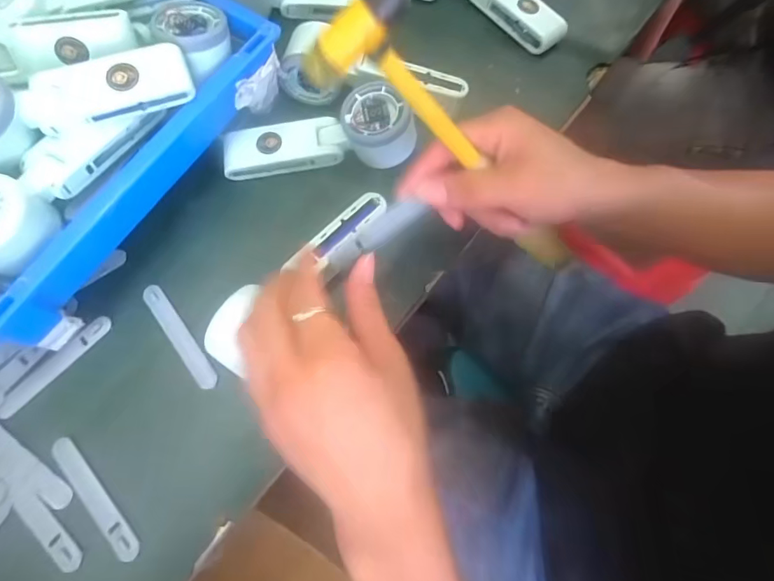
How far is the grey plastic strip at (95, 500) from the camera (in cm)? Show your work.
Edges: (56, 440), (135, 559)
Physical span ≈ 9.7 cm
Span in pixels = √((135 - 56)² + (559 - 440)²) = 143 px
Focal length ≈ 480 px
Distance from the camera = focal length × physical span / span in pixels = 480 × 9.7 / 143 = 32.6 cm
